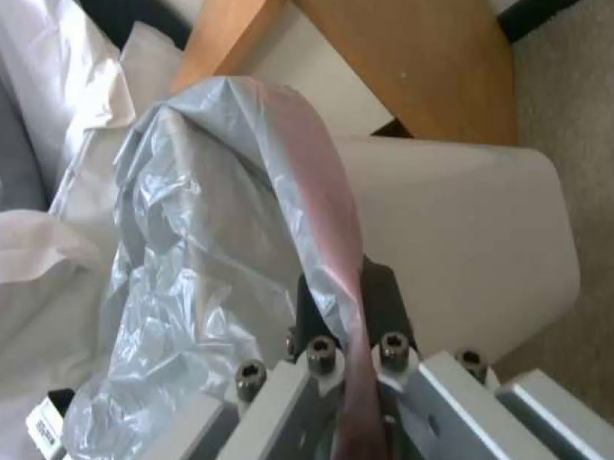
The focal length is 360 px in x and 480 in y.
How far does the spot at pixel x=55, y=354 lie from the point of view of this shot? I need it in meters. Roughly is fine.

About 0.48 m.

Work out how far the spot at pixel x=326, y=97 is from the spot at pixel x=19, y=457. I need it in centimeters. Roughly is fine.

About 49 cm.

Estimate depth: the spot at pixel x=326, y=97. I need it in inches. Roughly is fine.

About 15 in.

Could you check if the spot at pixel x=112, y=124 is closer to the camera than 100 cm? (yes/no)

Yes.

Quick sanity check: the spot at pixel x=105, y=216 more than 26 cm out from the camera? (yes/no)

Yes.

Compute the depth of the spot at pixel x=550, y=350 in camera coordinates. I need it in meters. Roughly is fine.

About 0.45 m.

